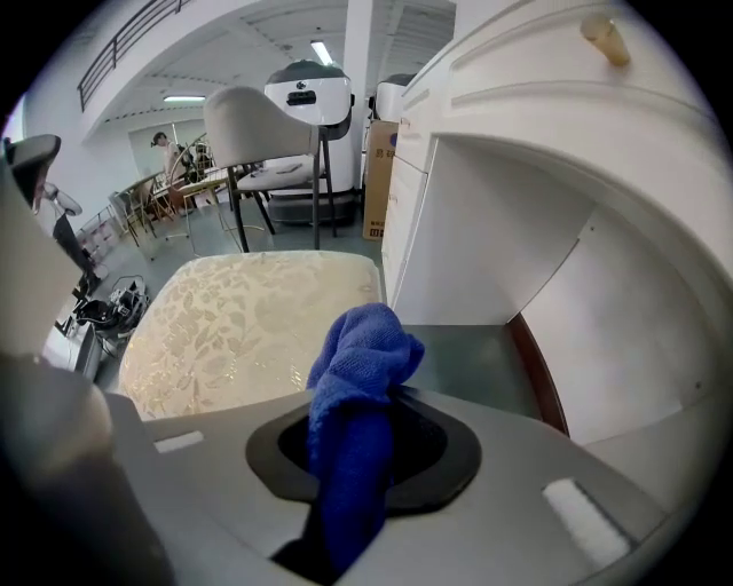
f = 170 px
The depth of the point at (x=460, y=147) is 22.8 cm.
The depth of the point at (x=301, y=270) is 20.5 cm.
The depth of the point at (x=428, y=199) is 31.4 cm.
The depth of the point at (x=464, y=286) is 49.9 cm.
